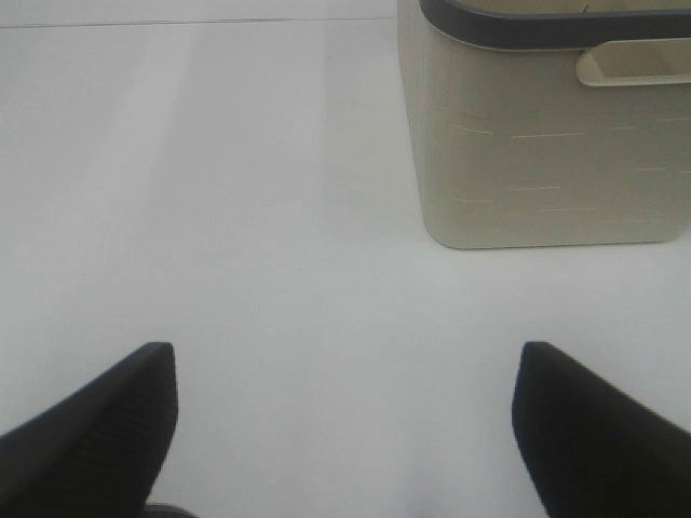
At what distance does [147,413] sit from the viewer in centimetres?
10.3

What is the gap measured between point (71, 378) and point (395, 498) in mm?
248

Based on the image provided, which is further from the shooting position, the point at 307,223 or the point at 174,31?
the point at 174,31

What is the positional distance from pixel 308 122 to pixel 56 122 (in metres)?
0.272

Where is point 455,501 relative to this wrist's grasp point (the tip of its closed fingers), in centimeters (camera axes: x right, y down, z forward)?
(6.9, 13.5, 22.6)

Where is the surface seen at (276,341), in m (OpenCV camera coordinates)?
(-0.054, 0.079, 0.421)

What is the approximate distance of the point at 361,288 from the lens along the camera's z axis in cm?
45.2

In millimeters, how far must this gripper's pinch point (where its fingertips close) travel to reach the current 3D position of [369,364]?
295

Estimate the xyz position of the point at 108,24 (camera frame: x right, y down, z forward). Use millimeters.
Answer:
(-315, -287, 724)

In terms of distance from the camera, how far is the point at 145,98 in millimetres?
618

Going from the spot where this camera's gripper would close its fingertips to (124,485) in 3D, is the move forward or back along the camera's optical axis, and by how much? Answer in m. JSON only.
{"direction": "back", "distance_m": 0.026}

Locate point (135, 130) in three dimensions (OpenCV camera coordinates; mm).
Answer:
(-225, -119, 583)

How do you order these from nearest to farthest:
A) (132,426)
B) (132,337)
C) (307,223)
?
1. (132,426)
2. (132,337)
3. (307,223)

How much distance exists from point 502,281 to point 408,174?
148 millimetres

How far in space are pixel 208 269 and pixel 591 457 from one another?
40.7 cm

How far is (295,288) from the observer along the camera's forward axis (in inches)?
17.80

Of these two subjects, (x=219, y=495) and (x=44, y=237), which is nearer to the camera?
(x=219, y=495)

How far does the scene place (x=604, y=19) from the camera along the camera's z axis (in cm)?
28.3

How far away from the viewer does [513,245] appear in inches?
18.56

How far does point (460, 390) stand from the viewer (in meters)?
0.394

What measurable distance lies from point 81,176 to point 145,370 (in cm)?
49.6

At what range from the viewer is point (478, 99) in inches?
13.07

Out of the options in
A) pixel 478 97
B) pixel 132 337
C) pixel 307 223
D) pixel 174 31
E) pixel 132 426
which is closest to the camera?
pixel 132 426

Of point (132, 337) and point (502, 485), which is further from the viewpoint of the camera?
point (132, 337)

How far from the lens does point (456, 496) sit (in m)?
0.348

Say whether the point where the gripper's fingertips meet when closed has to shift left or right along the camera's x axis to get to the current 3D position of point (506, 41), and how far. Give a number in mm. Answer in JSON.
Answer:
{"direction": "right", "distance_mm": 87}

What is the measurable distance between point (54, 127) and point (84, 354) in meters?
0.292
